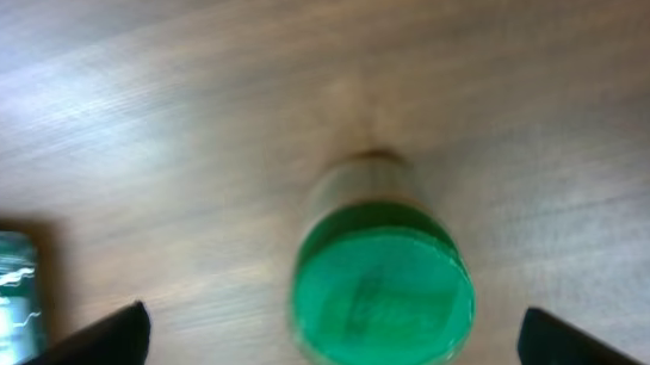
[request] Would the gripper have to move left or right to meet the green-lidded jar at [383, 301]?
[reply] My answer: right.
